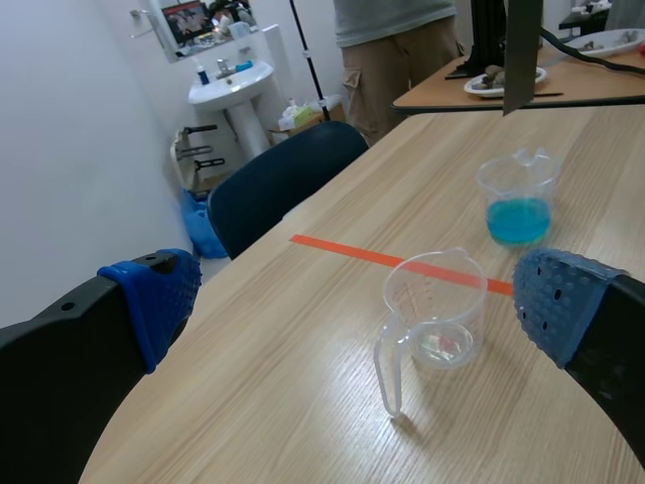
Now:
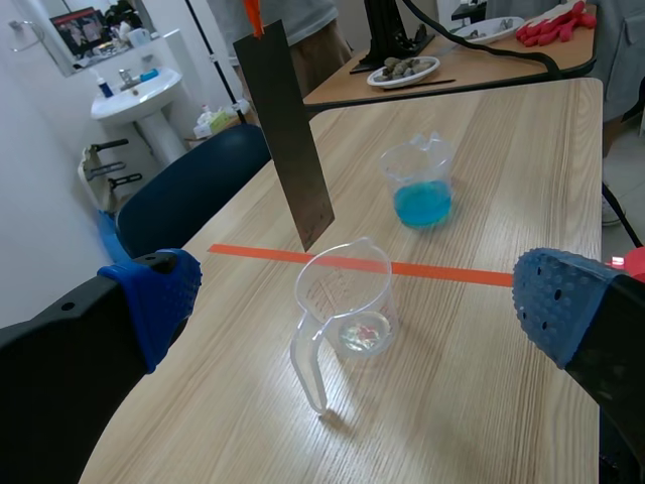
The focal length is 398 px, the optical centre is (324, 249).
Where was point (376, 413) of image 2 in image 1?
[451, 426]
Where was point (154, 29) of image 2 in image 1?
[254, 23]
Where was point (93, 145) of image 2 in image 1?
[185, 128]
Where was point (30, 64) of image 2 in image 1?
[143, 49]
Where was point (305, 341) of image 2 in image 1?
[390, 342]
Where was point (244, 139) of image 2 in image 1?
[333, 135]
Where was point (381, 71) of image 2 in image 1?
[480, 78]
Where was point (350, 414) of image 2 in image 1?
[423, 422]
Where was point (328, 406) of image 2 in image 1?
[401, 410]
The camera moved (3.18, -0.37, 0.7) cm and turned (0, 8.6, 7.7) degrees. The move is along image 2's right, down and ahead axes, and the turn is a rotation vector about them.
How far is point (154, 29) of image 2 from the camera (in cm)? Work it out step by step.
Same point in image 1: (254, 23)
Lens distortion: small
With the camera's turn undone = (254, 23) rotated by (0, -8.6, -7.7) degrees = (159, 29)
Shift in x = 159 - 154 = 5 px, too small to triangulate
Depth by eye ~ 232.4 cm
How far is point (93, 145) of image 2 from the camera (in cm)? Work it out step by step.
Same point in image 1: (185, 128)
Lens distortion: small
With the camera's turn undone = (185, 128) rotated by (0, -8.6, -7.7) degrees = (97, 145)
Shift in x = 97 - 93 = 4 px, too small to triangulate
Depth by eye ~ 231.8 cm
